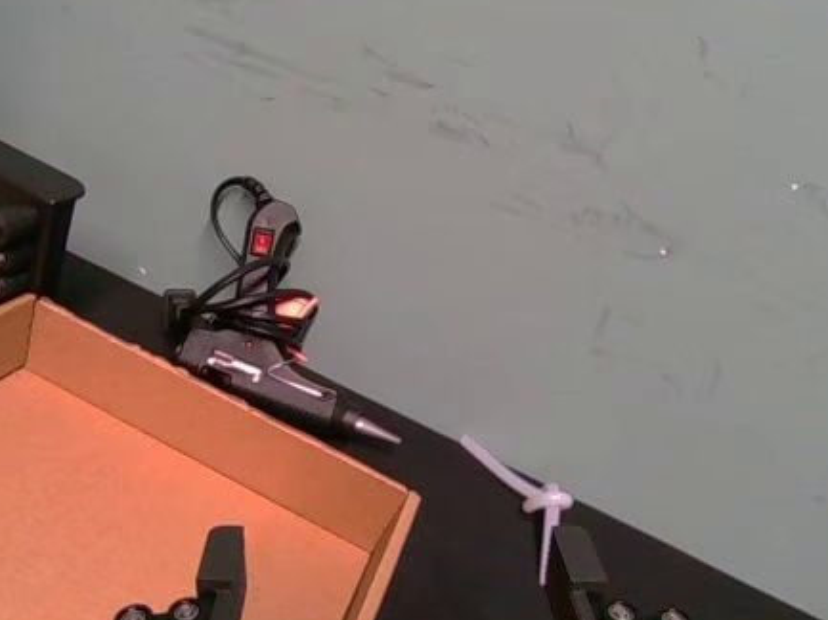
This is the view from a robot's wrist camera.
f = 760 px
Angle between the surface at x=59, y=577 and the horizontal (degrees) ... 2
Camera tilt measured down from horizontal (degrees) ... 25
